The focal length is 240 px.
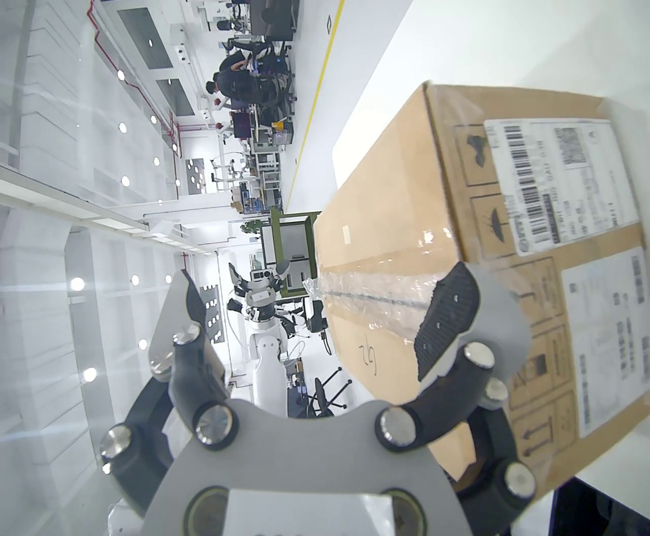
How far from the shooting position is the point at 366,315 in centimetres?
24.5

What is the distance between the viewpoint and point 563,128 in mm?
124

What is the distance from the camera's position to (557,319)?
4.70 inches

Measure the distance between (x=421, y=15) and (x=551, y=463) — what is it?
1.560 feet

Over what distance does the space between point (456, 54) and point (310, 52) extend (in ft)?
11.653

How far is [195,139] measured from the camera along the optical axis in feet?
20.379

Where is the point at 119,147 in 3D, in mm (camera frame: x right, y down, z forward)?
(-3989, -2222, 4685)

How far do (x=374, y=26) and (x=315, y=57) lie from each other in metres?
1.512

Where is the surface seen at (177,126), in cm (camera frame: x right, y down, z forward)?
(-367.5, -346.6, 622.9)

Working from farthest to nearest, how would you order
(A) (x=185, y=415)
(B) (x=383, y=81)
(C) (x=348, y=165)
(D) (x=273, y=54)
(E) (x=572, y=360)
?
(D) (x=273, y=54), (C) (x=348, y=165), (B) (x=383, y=81), (E) (x=572, y=360), (A) (x=185, y=415)

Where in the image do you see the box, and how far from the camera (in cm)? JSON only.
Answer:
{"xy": [401, 202], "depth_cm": 15.5}

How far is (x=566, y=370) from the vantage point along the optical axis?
0.119 meters

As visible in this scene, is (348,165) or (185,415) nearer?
(185,415)

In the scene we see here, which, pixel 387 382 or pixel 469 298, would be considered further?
pixel 387 382

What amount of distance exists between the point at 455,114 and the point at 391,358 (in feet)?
0.597

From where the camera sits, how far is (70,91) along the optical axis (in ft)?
11.096

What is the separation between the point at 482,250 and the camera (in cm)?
11.5

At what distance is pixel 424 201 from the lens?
0.134 metres
